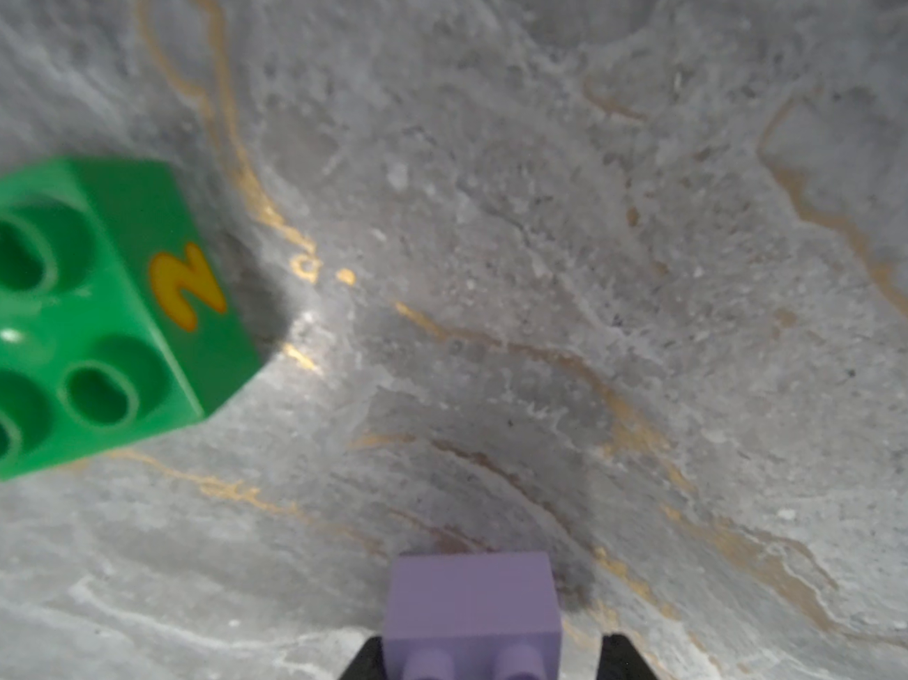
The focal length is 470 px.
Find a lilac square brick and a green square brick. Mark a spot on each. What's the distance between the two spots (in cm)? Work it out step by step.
Lilac square brick: pixel (473, 628), depth ≈ 8.0 cm
Green square brick: pixel (40, 289), depth ≈ 5.5 cm
Difference across the image ≈ 6.9 cm
Depth difference = 8.0 - 5.5 = 2.5 cm
Total distance = √(difference across the image² + depth difference²) = √(6.9² + 2.5²) = 7.3 cm
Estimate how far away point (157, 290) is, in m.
0.06
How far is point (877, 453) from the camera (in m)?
0.10
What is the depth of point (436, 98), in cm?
6.9
